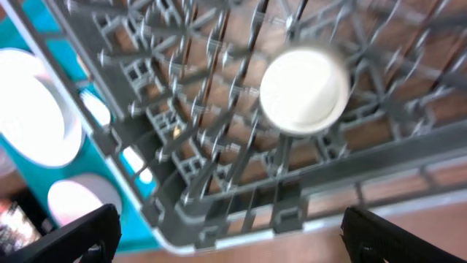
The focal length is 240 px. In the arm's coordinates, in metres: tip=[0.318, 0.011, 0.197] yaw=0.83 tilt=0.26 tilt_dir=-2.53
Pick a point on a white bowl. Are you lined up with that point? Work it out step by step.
White bowl: at (80, 193)
Where the gripper would land: (274, 102)
Error right in the image ≈ -0.282 m
Error up in the image ≈ -0.156 m
Image right, in the arm's axes = (cos(yaw), sin(yaw)) = (cos(0.83), sin(0.83)) = (0.675, 0.738)
Image up, in the arm's axes = (-sin(yaw), cos(yaw)) = (-0.738, 0.675)
Move = error right × image right + error up × image up = -0.282 × (0.675, 0.738) + (-0.156) × (-0.738, 0.675) = (-0.075, -0.313) m
Goal = tip + move = (0.318, 0.011) + (-0.075, -0.313) = (0.243, -0.302) m
Distance to move = √((-0.075)² + (-0.313)²) = 0.322 m
Lined up (within 0.02 m)? 0.322 ≥ 0.02, so no
